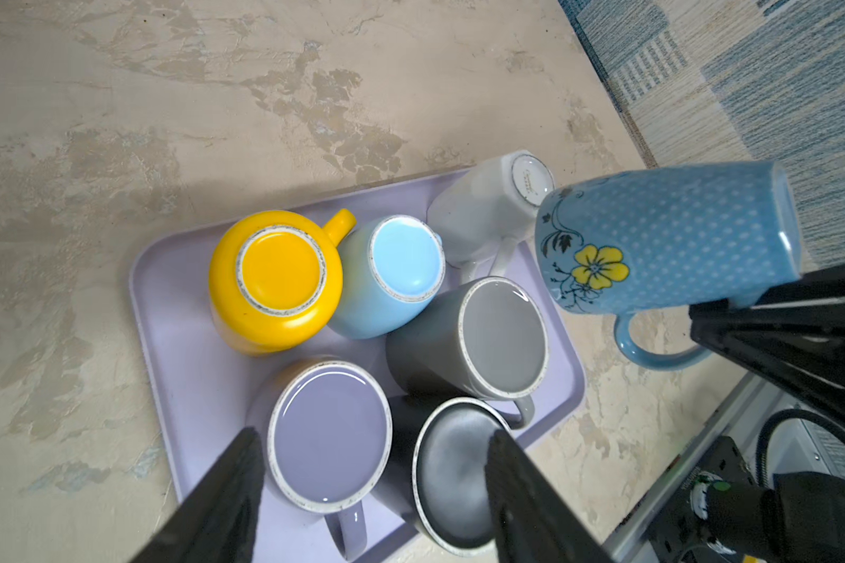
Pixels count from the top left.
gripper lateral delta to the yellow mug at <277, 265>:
6 cm left
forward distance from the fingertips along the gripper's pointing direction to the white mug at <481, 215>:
23 cm
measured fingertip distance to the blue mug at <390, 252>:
15 cm
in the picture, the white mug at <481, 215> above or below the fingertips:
above
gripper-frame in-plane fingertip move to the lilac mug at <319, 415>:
4 cm left / 9 cm down
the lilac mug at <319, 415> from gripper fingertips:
12 cm
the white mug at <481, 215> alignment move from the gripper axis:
9 cm right / 3 cm down
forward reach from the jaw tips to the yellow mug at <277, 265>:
12 cm
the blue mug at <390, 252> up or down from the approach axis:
down
